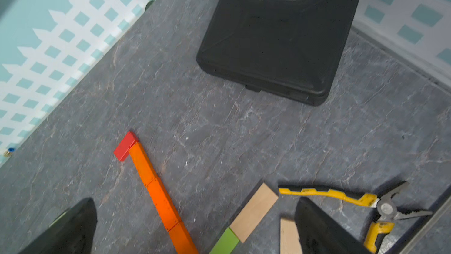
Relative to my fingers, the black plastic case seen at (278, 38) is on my right.
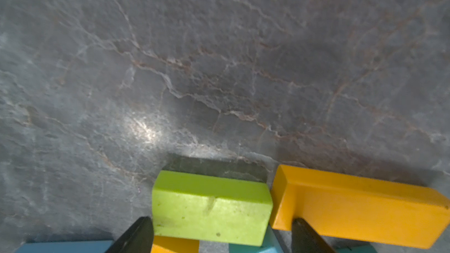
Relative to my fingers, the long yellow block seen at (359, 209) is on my right.
